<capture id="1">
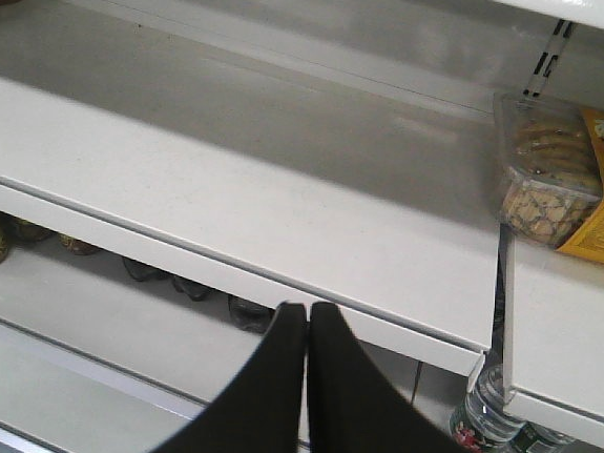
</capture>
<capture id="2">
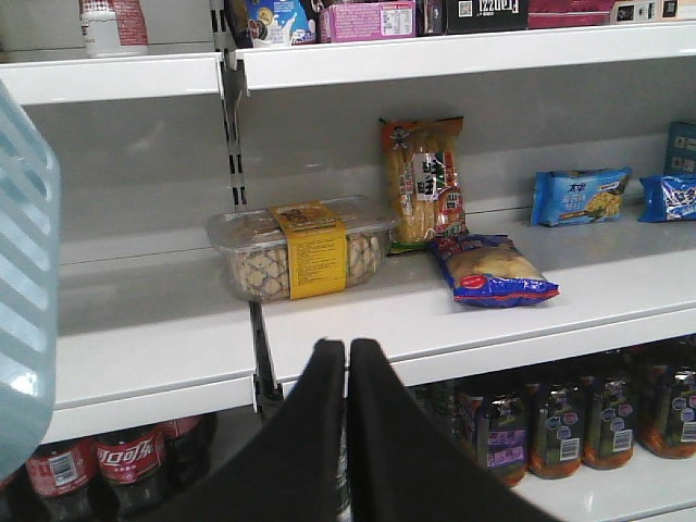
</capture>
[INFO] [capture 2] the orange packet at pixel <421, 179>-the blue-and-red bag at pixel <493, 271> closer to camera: the blue-and-red bag
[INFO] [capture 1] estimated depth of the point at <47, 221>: 502 millimeters
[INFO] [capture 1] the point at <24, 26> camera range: 707 millimeters
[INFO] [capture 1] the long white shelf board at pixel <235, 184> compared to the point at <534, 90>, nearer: the long white shelf board at pixel <235, 184>
